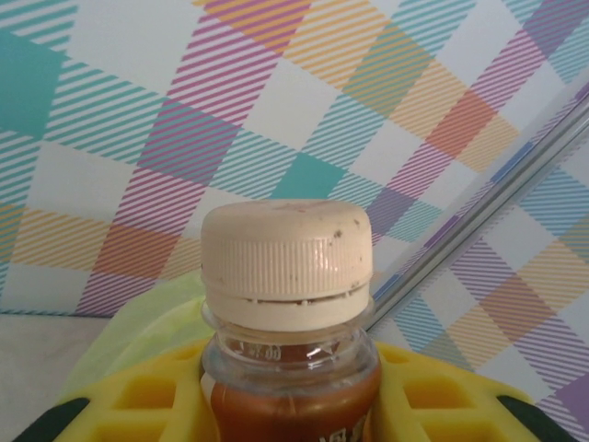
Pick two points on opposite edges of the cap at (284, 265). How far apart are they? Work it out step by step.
True size ≈ 3.5 cm
Endpoints: (202, 265), (372, 265)
Size in pixels = 372 − 202 = 170 px
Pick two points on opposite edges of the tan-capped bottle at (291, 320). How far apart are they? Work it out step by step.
True size ≈ 3.4 cm
Endpoints: (207, 320), (364, 320)
Size in pixels = 364 − 207 = 157 px
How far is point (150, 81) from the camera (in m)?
0.341
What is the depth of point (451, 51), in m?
0.434
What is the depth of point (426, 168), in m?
0.568
